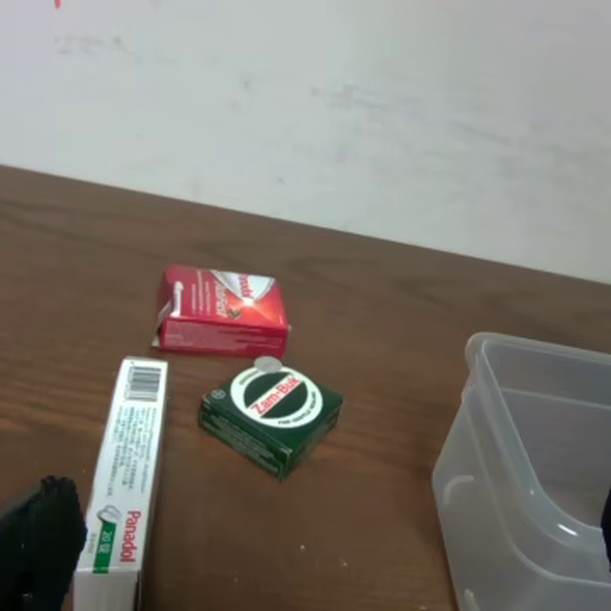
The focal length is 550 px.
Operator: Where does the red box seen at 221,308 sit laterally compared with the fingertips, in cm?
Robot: 7.6 centimeters left, roughly.
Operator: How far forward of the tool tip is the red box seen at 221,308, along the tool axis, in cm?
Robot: 27.5 centimeters more.
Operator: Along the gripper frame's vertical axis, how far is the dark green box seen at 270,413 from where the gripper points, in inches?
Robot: The up/down move of the end effector in its own frame that lines it up with the dark green box seen at 270,413 is 4.9 inches down.
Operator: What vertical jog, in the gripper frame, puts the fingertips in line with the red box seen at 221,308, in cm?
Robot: The up/down offset of the red box seen at 221,308 from the tool axis, in the end effector's frame, is 9.8 centimeters down.
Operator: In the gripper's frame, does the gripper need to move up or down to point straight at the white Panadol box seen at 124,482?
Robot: In gripper coordinates, pointing straight at the white Panadol box seen at 124,482 requires the gripper to move down.
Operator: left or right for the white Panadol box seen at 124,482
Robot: Left!
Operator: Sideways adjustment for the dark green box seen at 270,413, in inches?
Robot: 1.3 inches left to line up with the dark green box seen at 270,413.
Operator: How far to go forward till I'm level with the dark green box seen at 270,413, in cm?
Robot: Approx. 18.9 centimeters.
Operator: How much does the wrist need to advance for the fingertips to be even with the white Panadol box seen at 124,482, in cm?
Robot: Looks like 10.1 centimeters.
